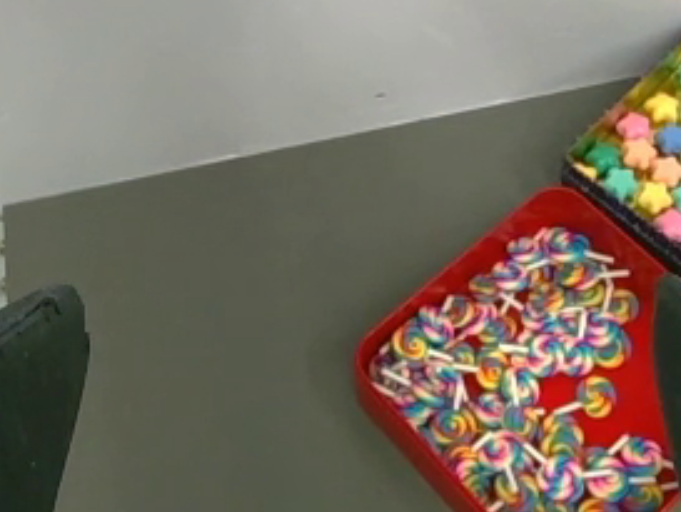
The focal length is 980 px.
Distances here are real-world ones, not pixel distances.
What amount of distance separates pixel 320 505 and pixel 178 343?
5.56 inches

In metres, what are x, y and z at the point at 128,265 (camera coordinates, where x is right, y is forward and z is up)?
(-0.146, 0.676, -0.006)

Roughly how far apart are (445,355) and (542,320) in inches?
2.72

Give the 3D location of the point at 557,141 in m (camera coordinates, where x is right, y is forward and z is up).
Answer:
(0.157, 0.700, 0.083)

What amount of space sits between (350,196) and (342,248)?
4.1 cm

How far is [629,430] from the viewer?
1.972ft

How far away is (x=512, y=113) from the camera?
71.2 centimetres

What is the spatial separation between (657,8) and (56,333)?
60.5 cm

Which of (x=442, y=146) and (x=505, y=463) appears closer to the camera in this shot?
(x=505, y=463)

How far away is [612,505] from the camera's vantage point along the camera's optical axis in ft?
1.883

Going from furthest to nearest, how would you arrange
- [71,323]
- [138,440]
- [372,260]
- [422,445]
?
[372,260]
[138,440]
[422,445]
[71,323]

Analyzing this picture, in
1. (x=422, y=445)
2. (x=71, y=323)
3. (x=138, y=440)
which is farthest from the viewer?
(x=138, y=440)

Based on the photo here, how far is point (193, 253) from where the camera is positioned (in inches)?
26.64

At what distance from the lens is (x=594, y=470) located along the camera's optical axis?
22.93 inches

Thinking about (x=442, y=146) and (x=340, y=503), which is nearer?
(x=340, y=503)

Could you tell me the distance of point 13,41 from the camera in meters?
0.558

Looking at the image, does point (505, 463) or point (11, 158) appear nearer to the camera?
point (505, 463)

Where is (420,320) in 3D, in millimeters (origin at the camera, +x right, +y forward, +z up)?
(50, 616, -40)

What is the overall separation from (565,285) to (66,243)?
34.2cm

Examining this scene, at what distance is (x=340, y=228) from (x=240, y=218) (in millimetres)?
71

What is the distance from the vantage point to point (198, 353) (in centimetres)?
64.4

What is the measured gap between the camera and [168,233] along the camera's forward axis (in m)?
0.685

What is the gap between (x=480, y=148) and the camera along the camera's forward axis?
70.0cm
